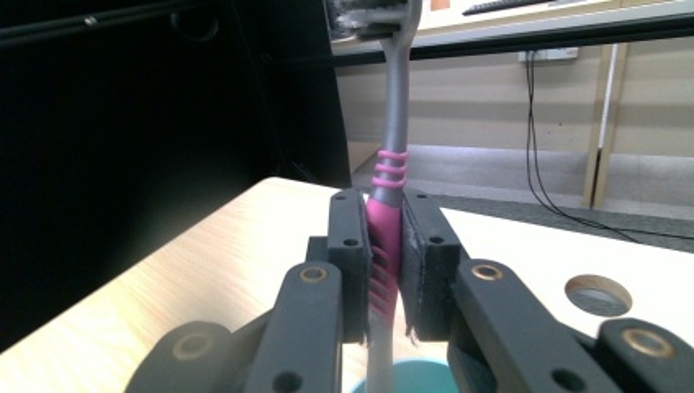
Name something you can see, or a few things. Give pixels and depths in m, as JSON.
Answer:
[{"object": "plastic toothbrush", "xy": [392, 154], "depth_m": 0.094}]

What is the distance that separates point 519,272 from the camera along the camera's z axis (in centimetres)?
36.1

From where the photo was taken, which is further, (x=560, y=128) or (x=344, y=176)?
(x=344, y=176)

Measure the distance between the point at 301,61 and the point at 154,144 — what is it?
611 millimetres

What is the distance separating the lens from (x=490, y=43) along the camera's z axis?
0.936 meters

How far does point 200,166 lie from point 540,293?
4.362 ft

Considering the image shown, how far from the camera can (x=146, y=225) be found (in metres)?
1.261

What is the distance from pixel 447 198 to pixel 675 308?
1.447 metres

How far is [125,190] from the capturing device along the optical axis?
1.194 metres

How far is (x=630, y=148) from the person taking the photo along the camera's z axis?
1219 mm

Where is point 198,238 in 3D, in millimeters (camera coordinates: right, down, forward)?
(-235, 67, 565)

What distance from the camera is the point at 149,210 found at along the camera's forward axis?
1266 millimetres

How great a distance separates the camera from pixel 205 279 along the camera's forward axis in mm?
470

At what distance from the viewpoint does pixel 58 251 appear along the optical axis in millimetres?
1061

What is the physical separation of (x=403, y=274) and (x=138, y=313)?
457 millimetres

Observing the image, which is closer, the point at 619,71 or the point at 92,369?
the point at 92,369

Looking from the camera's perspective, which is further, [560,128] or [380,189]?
[560,128]

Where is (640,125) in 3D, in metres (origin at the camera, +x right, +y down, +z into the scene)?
(0.974, -0.234, 1.168)
